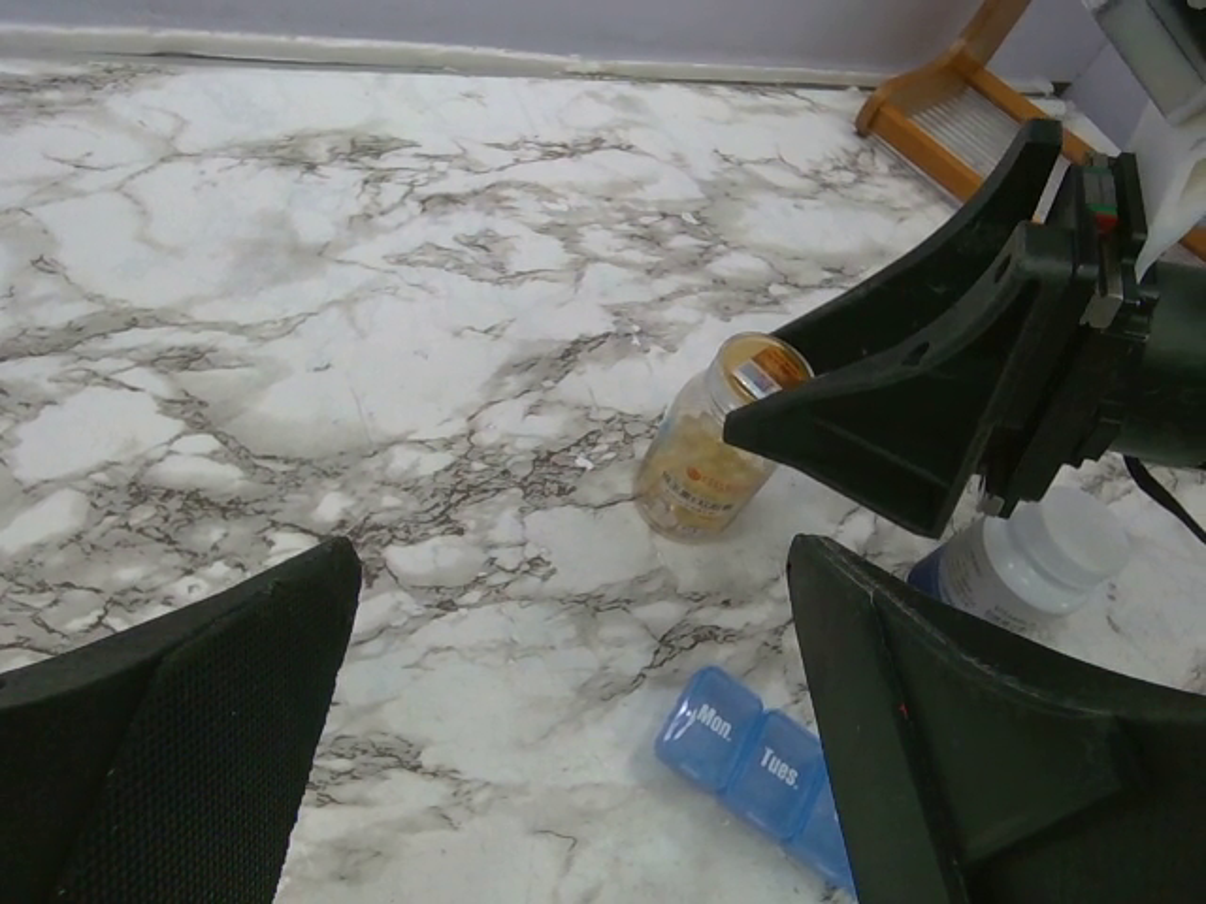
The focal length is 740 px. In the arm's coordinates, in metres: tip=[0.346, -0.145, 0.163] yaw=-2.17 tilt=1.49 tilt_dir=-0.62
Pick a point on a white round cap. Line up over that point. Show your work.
White round cap: pixel (1069, 535)
Going straight down, the gripper lands at: (484, 744)
Offset right in the picture ≈ 0.204 m
Offset up in the picture ≈ 0.064 m
Picture right, in the arm's axes = (cos(yaw), sin(yaw)) = (cos(-2.17), sin(-2.17)) = (-0.564, -0.826)
Picture up, in the arm's axes = (-sin(yaw), cos(yaw)) = (0.826, -0.564)
Move = offset right * picture right + offset up * picture up = 0.204 * (-0.564, -0.826) + 0.064 * (0.826, -0.564) = (-0.062, -0.205) m
Goal = tip + move = (0.346, -0.145) + (-0.062, -0.205) = (0.284, -0.350) m
Length of the move = sqrt((-0.062)^2 + (-0.205)^2) = 0.214 m
Lined up to begin with (within 0.02 m)? 0.214 >= 0.02, so no
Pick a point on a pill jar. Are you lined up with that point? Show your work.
Pill jar: pixel (698, 481)
Going straight down, the gripper lands at: (484, 744)
Offset right in the picture ≈ 0.073 m
Offset up in the picture ≈ 0.096 m
Picture right, in the arm's axes = (cos(yaw), sin(yaw)) = (cos(-2.17), sin(-2.17)) = (-0.564, -0.826)
Picture up, in the arm's axes = (-sin(yaw), cos(yaw)) = (0.826, -0.564)
Move = offset right * picture right + offset up * picture up = 0.073 * (-0.564, -0.826) + 0.096 * (0.826, -0.564) = (0.038, -0.114) m
Goal = tip + move = (0.346, -0.145) + (0.038, -0.114) = (0.384, -0.259) m
Length of the move = sqrt(0.038^2 + (-0.114)^2) = 0.120 m
Lined up (within 0.02 m)? 0.120 >= 0.02, so no
